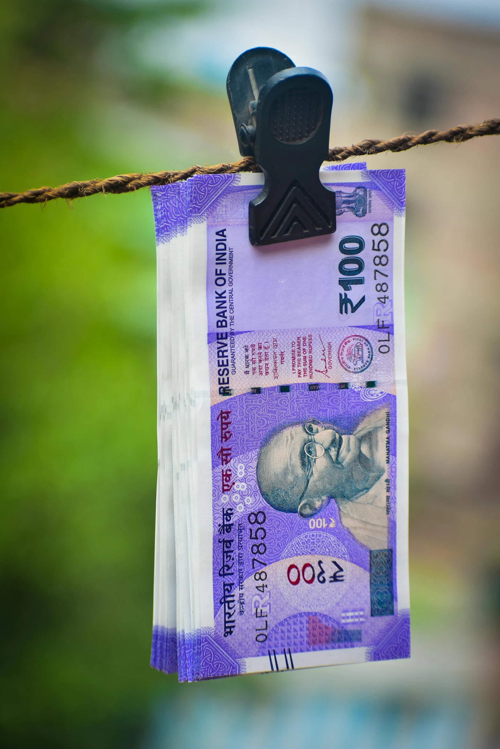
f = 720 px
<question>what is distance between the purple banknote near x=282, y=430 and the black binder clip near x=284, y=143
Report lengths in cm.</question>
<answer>8.1 cm.</answer>
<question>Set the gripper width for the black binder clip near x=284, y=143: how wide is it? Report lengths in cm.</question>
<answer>2.4 cm.</answer>
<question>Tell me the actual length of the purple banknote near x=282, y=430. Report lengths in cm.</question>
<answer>14.6 cm.</answer>
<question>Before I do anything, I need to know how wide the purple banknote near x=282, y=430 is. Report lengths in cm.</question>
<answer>7.3 cm.</answer>
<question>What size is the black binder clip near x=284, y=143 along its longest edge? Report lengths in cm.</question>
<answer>5.2 cm.</answer>
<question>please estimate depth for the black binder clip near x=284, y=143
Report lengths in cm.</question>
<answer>18.9 cm.</answer>
